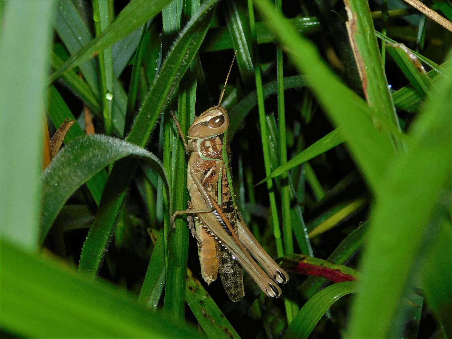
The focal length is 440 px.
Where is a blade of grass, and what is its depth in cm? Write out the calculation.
Position in the image: (82, 170)
Edges: (42, 197), (127, 142)
Apparent size = √((127 - 42)² + (197 - 142)²) = 101 px
Actual size ≈ 2.6 cm
Distance = focal length · actual size / apparent size = 440 · 2.6 / 101 = 11.3 cm
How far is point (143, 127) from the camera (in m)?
0.137
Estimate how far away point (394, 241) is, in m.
0.081
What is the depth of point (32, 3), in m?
0.088
